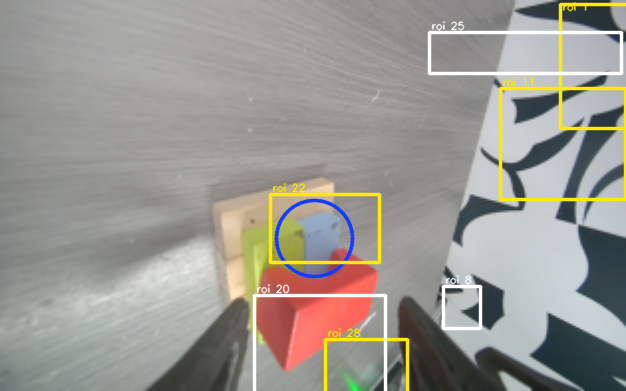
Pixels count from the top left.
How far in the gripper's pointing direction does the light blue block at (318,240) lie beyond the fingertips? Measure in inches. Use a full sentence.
The approach depth from the fingertips to the light blue block at (318,240) is about 1.6 inches.
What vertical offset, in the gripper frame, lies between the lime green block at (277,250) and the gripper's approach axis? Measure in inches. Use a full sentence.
In the end effector frame, the vertical misalignment between the approach axis and the lime green block at (277,250) is 0.4 inches up.
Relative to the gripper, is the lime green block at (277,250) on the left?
yes
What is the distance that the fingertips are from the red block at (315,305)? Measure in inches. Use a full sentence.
The separation between the fingertips and the red block at (315,305) measures 0.2 inches.
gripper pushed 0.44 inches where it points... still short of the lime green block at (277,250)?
yes
